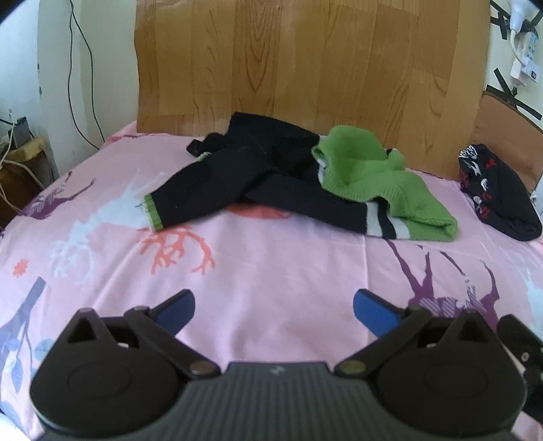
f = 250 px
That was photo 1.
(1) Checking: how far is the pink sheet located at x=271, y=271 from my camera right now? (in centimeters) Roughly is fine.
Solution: It's roughly 23 centimeters from the lens.
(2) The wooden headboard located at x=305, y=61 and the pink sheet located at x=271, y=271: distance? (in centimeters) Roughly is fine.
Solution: Straight line: 40 centimeters.
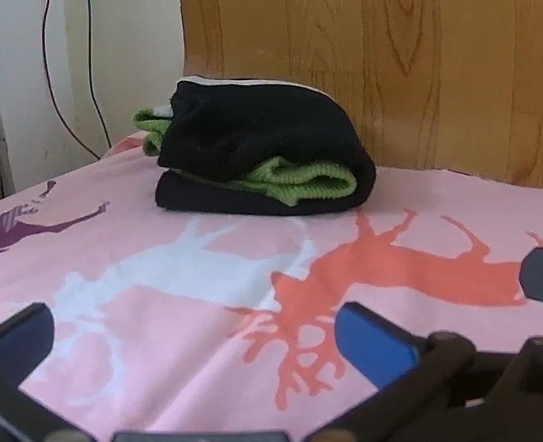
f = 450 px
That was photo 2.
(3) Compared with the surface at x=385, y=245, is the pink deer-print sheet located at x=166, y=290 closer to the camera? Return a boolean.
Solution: True
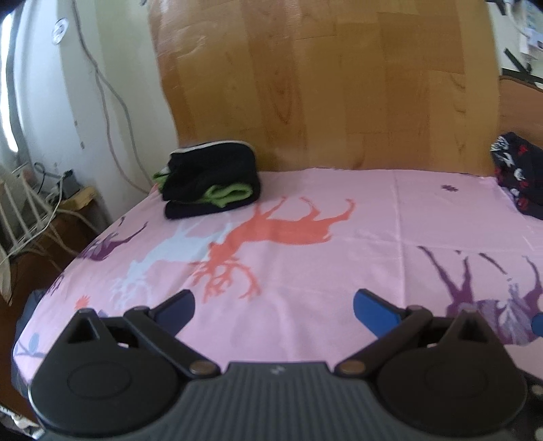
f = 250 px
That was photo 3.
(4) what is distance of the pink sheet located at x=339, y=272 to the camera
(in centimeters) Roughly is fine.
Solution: Close to 26 centimeters.
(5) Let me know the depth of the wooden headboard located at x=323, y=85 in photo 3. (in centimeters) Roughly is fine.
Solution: I'd estimate 43 centimeters.
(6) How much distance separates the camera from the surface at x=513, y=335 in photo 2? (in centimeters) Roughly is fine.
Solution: It's roughly 21 centimeters from the lens.
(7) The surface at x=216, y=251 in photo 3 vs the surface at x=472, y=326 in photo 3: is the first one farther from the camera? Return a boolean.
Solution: True
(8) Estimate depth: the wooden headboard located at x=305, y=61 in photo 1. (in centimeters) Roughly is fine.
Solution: Roughly 40 centimeters from the viewpoint.
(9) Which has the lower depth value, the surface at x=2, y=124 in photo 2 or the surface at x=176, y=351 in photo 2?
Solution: The nearer one is the surface at x=176, y=351 in photo 2.
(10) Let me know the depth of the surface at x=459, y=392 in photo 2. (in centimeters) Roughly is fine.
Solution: Somewhere near 9 centimeters.
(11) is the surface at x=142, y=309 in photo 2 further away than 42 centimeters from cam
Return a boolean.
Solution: False
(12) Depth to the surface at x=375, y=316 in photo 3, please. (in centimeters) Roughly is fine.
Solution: 11 centimeters or so.
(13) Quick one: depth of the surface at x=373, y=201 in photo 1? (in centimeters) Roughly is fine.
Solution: About 30 centimeters from the camera.
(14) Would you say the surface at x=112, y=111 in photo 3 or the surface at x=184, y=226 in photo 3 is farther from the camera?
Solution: My answer is the surface at x=112, y=111 in photo 3.
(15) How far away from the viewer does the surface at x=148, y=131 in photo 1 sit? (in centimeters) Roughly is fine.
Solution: Maybe 51 centimeters.
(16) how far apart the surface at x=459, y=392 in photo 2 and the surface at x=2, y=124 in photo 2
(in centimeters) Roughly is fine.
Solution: It comes to 60 centimeters.
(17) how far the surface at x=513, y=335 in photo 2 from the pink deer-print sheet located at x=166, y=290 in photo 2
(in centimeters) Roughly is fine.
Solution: Looks like 20 centimeters.
